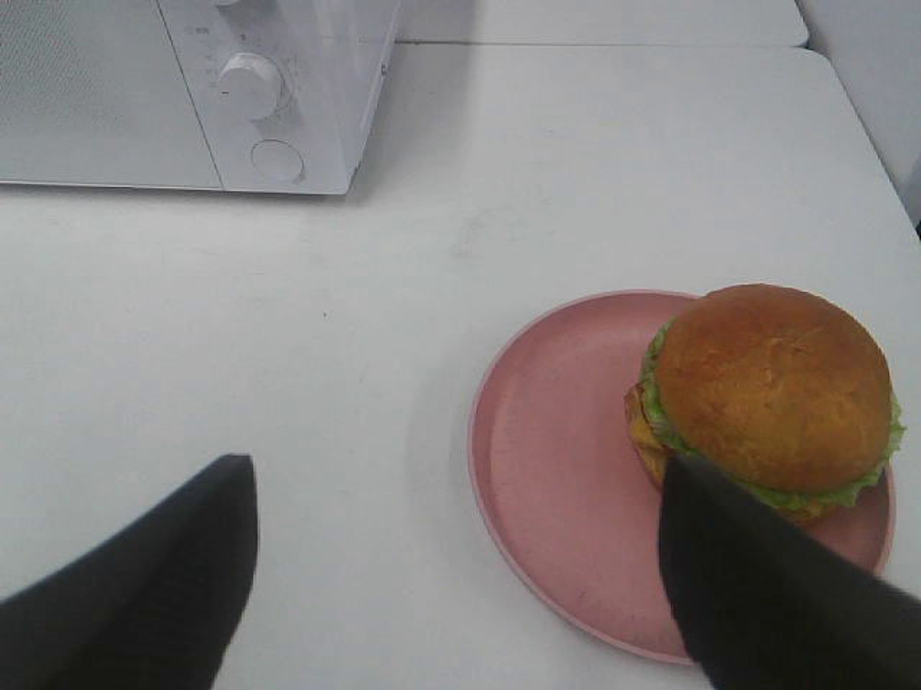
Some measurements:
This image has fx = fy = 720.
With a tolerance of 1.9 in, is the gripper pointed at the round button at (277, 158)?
no
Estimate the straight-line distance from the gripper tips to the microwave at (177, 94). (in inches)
17.0 in
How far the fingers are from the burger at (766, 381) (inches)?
8.3 in
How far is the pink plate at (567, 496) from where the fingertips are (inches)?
10.4 in
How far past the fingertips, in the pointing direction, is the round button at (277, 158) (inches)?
16.1 in
